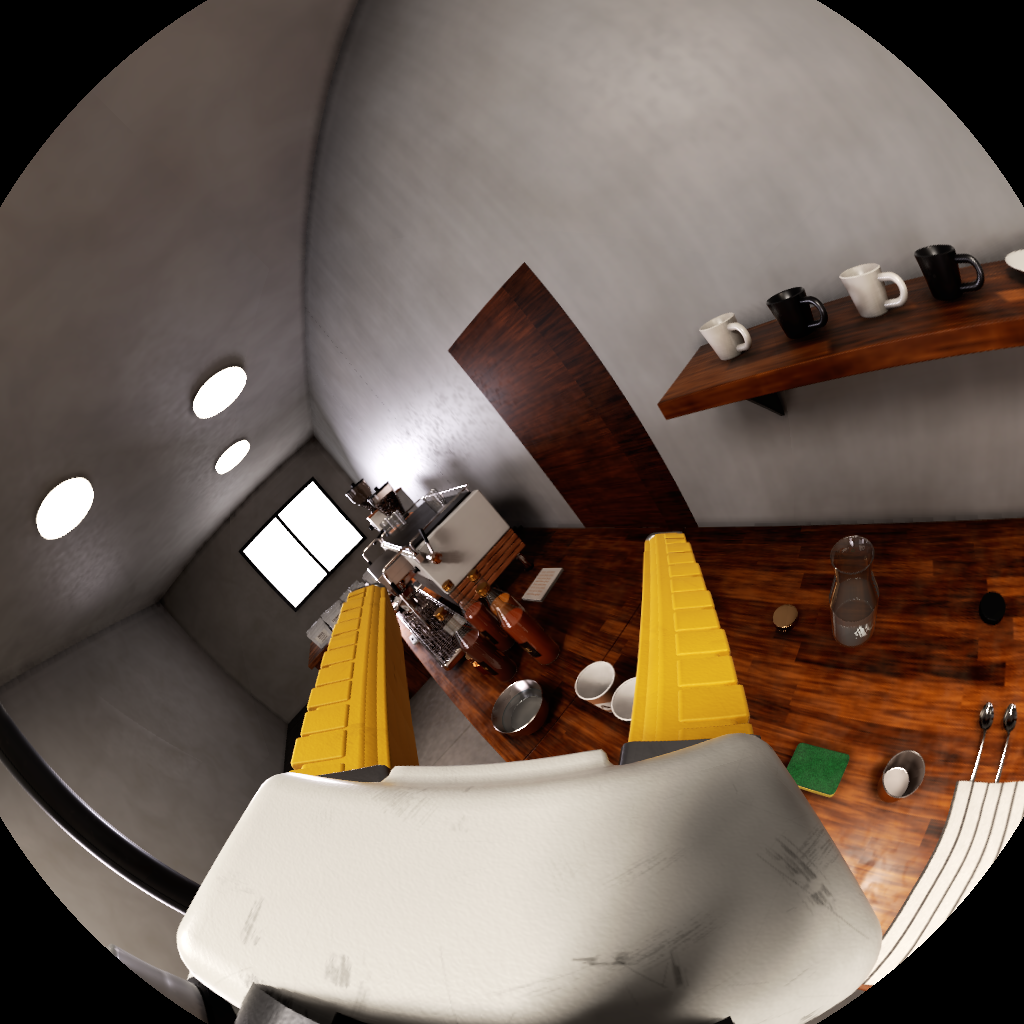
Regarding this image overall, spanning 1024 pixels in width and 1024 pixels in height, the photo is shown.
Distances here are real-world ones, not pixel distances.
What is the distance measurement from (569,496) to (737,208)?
3.540 feet

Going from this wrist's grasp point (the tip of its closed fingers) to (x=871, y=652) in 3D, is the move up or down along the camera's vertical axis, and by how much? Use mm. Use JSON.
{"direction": "down", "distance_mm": 203}

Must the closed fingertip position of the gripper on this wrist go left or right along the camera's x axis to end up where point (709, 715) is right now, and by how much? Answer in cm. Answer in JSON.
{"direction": "right", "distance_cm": 3.4}

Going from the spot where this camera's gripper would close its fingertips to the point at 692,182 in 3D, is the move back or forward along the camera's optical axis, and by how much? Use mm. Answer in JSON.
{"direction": "forward", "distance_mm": 185}

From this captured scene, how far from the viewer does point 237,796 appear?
1971 millimetres

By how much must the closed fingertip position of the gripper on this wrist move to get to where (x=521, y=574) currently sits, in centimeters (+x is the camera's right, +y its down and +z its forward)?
(3.6, 22.0, 128.8)

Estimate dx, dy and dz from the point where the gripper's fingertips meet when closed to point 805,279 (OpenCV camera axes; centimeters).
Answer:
(46.3, -40.4, 18.2)

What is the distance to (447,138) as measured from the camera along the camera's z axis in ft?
1.616

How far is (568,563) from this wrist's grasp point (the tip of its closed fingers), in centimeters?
114.9

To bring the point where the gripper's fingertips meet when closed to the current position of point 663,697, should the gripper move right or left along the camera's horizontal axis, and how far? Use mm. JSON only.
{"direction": "right", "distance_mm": 28}

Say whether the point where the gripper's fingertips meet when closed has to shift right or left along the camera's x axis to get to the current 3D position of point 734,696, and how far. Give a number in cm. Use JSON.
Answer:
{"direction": "right", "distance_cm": 4.1}

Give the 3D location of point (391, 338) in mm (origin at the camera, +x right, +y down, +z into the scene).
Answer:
(-503, -724, 1323)

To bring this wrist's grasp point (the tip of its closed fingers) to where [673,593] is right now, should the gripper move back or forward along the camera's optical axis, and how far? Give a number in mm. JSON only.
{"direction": "back", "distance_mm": 65}

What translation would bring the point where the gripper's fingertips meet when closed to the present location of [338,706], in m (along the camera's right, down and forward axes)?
(-0.046, 0.013, -0.091)

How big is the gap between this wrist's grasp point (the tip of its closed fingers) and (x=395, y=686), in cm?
7.9

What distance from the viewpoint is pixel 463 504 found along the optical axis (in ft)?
4.194

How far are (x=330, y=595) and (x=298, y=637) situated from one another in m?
0.826

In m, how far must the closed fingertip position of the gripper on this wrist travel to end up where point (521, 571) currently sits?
1.326

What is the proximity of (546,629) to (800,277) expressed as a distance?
42.59 inches

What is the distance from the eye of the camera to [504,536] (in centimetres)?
135.2
